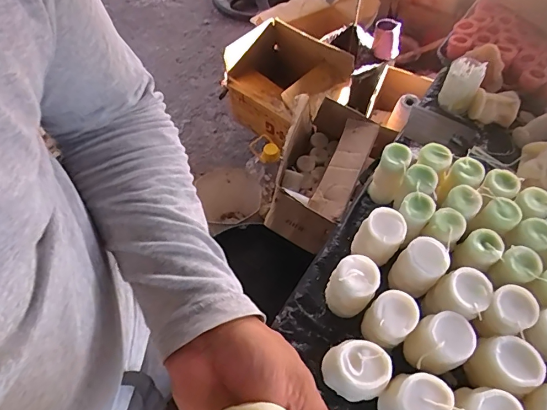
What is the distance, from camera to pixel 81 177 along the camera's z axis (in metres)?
0.344

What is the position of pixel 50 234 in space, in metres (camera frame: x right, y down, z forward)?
(-0.136, 0.018, 0.263)

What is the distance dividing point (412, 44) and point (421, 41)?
0.158 metres

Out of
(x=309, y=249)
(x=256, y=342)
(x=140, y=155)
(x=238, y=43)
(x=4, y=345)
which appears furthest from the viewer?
(x=238, y=43)

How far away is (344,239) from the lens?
0.687 m

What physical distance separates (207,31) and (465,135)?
144.8 centimetres

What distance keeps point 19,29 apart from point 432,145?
60.2cm

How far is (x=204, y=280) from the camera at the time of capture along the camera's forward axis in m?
0.294

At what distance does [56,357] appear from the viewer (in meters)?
0.254

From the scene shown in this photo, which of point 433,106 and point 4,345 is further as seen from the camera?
point 433,106

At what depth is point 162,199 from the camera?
0.330 metres

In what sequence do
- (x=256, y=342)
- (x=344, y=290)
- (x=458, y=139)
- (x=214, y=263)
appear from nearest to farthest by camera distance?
(x=256, y=342) < (x=214, y=263) < (x=344, y=290) < (x=458, y=139)

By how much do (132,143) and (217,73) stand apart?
1.536m

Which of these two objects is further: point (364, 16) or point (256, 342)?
point (364, 16)

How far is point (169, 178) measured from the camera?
1.138 ft

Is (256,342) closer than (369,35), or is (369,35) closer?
(256,342)

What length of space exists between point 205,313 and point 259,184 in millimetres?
1035

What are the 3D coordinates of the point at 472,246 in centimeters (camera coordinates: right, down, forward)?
(28.5, 5.9, 58.2)

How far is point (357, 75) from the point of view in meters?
1.434

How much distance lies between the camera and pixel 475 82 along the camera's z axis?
2.626 feet

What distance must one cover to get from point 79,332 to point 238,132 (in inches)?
56.11

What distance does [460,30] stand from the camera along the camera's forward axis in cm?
95.2

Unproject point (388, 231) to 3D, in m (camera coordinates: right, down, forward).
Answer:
(0.163, 0.037, 0.580)
